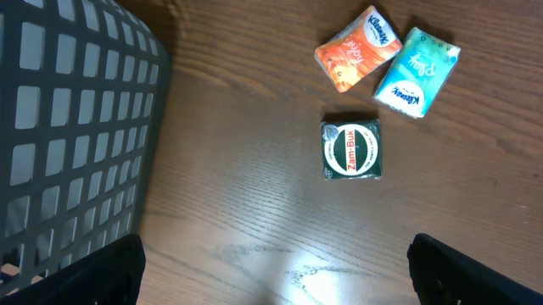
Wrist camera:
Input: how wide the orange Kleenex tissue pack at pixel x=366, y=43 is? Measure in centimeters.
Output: Around 4.9 cm across.
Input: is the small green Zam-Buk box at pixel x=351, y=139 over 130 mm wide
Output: no
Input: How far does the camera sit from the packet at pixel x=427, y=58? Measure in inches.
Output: It's roughly 10.3 in from the lens.
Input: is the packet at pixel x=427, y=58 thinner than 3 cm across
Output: no
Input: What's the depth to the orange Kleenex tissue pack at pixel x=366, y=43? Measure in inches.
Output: It's about 10.6 in away.
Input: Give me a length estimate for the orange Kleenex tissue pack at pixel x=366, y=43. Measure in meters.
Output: My estimate is 0.075 m.
